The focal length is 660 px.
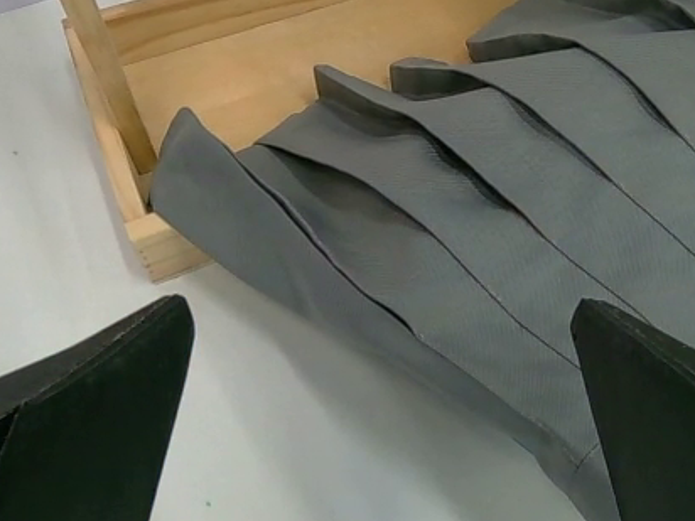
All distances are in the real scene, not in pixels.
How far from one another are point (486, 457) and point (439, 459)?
0.027 meters

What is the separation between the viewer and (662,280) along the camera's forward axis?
294 millimetres

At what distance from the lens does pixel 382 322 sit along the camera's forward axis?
0.299 meters

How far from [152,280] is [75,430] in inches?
14.04

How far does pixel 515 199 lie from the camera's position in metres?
0.329

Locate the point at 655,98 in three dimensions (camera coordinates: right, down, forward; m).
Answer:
(0.161, -0.085, 0.330)

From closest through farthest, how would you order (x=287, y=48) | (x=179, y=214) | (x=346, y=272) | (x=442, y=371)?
(x=442, y=371)
(x=346, y=272)
(x=179, y=214)
(x=287, y=48)

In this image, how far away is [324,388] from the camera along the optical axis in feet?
1.312

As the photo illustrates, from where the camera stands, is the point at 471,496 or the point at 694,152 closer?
the point at 694,152

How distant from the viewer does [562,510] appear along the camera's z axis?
1.160ft

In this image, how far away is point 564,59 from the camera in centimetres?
36.0

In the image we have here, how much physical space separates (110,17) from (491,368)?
427 millimetres

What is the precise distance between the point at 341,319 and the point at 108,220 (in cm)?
23.7

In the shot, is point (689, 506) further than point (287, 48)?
No

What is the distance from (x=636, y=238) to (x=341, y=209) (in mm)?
152

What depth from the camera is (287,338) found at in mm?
420

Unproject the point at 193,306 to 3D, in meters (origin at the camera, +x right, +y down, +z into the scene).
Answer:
(-0.100, 0.029, 0.437)

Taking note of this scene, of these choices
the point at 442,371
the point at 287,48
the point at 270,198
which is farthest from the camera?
the point at 287,48

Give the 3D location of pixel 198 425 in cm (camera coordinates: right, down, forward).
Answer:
(-8.6, 9.6, 39.2)

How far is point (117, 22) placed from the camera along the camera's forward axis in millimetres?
530

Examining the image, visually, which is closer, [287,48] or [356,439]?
[356,439]

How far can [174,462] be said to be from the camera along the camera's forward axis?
0.382 m

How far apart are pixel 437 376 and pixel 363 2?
0.423 metres
